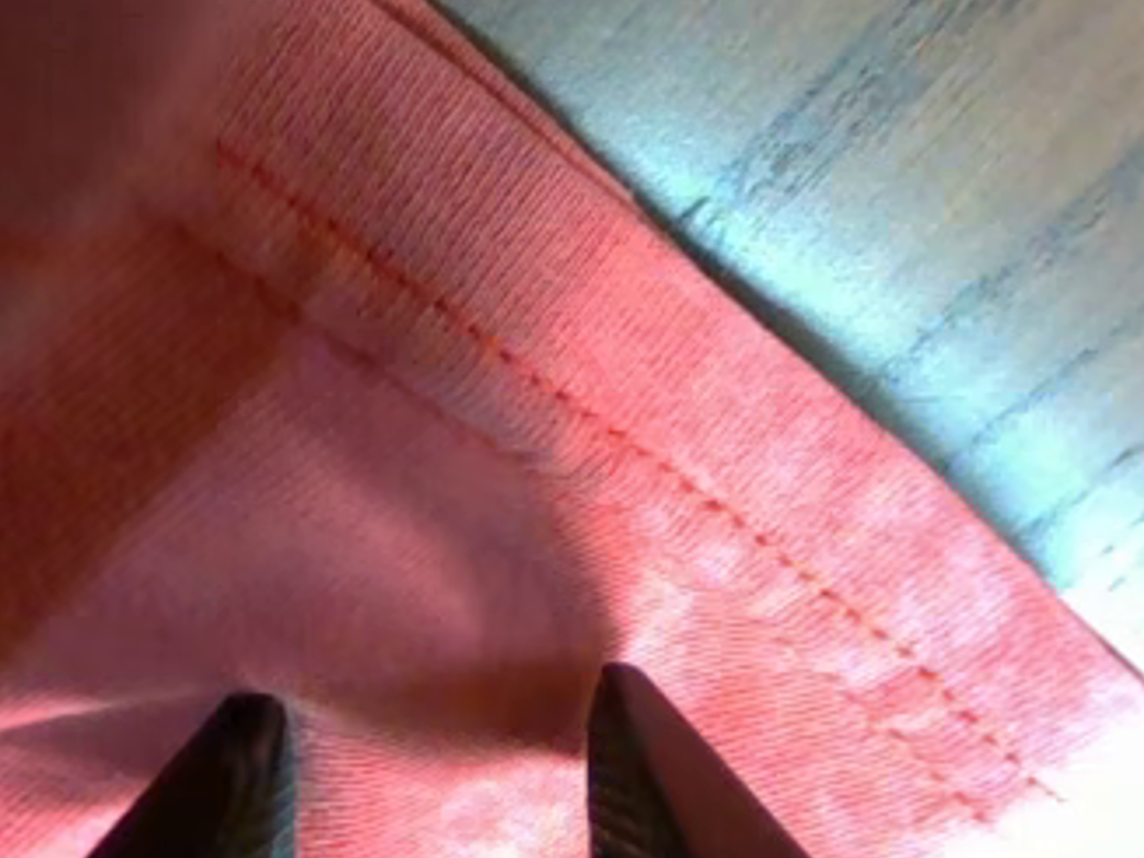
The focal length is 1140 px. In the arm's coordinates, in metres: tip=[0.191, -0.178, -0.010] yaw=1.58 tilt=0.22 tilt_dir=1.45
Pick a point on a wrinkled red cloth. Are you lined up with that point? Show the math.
Wrinkled red cloth: pixel (15, 348)
Spot straight below the gripper: (419, 731)
Gap right in the image ≈ -0.028 m
Gap up in the image ≈ 0.039 m
Image right, in the arm's axes = (cos(yaw), sin(yaw)) = (cos(1.58), sin(1.58)) = (-0.009, 1.000)
Image up, in the arm's axes = (-sin(yaw), cos(yaw)) = (-1.000, -0.009)
Move = gap right × image right + gap up × image up = -0.028 × (-0.009, 1.000) + 0.039 × (-1.000, -0.009) = (-0.039, -0.028) m
Target = tip + move = (0.191, -0.178) + (-0.039, -0.028) = (0.152, -0.206) m
Distance to move = √((-0.039)² + (-0.028)²) = 0.048 m
Lined up (within 0.02 m)? 0.048 ≥ 0.02, so no
